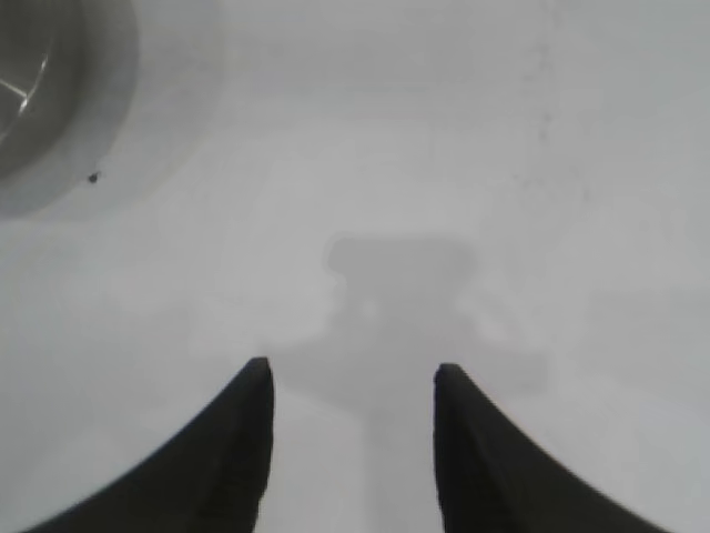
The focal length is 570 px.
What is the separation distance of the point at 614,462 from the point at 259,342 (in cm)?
22.3

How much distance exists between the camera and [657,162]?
0.347m

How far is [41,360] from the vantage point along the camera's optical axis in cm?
37.1

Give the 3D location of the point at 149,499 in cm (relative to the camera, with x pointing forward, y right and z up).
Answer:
(7.2, -2.6, -3.1)

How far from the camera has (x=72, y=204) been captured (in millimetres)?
378

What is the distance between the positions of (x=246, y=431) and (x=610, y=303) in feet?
0.983

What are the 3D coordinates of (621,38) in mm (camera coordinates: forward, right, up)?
(354, 162, 133)

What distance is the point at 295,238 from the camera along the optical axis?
0.363 meters

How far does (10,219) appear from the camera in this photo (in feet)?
1.250

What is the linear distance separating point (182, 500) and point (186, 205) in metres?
0.319

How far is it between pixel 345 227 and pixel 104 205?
16.0cm

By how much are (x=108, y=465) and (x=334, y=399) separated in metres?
0.149

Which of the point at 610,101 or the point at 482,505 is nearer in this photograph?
the point at 482,505

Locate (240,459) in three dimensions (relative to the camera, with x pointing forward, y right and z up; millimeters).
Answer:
(92, -19, -33)

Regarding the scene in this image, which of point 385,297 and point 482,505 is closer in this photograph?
point 482,505

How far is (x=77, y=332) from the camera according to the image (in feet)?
1.217

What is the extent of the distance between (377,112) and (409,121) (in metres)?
0.021

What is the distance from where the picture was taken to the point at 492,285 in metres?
0.350

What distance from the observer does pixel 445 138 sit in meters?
0.359

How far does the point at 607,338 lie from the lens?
0.342 meters
